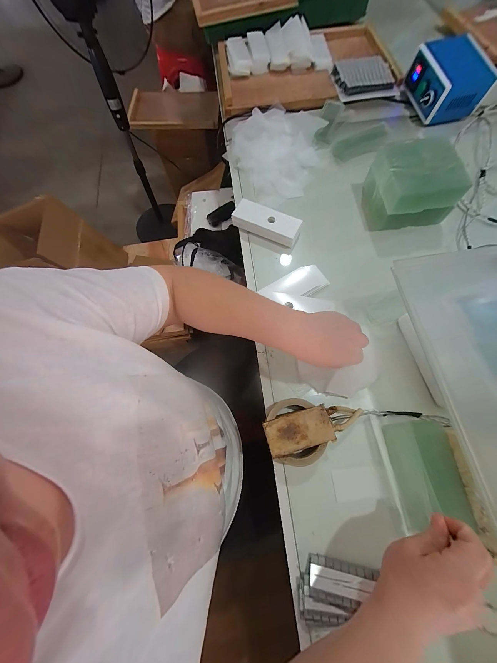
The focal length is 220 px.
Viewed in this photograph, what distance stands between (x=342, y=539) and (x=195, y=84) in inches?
77.88

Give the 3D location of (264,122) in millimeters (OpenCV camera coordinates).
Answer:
(42, -533, 564)

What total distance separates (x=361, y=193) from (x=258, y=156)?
269mm

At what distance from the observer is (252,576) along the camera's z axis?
0.739 metres

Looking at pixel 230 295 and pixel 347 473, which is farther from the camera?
pixel 347 473

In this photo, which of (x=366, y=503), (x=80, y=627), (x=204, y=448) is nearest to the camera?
(x=80, y=627)

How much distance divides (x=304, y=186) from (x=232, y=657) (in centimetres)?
119.4

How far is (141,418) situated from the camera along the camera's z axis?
0.760 feet

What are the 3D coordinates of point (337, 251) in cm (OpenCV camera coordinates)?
(19.2, -17.3, 47.5)

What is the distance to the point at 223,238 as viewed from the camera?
72.1 centimetres

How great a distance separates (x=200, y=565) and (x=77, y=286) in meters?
0.314

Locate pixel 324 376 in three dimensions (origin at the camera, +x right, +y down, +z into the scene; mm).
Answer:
(129, 76, 374)

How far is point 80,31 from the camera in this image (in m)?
0.736

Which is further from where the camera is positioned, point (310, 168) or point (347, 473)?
point (310, 168)

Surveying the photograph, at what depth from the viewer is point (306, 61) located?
2.030 feet

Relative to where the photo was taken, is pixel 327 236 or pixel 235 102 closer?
pixel 327 236

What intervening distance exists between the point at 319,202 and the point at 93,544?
25.48 inches

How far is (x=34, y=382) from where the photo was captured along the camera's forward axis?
0.174 metres

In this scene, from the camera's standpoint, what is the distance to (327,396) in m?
0.383

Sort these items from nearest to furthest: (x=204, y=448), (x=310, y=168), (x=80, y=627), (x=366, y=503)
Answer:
(x=80, y=627) → (x=204, y=448) → (x=366, y=503) → (x=310, y=168)

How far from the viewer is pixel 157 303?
0.287 meters

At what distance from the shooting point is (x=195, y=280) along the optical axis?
0.312 m
